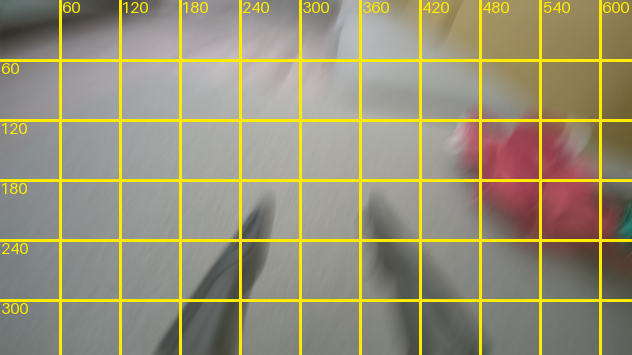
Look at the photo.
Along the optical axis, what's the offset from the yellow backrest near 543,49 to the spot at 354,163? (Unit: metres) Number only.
-0.453
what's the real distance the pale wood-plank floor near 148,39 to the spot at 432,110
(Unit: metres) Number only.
1.998
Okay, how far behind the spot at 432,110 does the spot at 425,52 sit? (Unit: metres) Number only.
0.235
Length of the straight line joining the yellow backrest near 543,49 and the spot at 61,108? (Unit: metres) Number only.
1.735
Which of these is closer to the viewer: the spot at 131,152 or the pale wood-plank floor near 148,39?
spot at 131,152
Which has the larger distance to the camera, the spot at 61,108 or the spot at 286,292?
spot at 61,108
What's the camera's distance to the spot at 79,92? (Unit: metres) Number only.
1.011
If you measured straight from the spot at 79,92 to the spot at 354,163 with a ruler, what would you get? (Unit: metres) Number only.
1.379
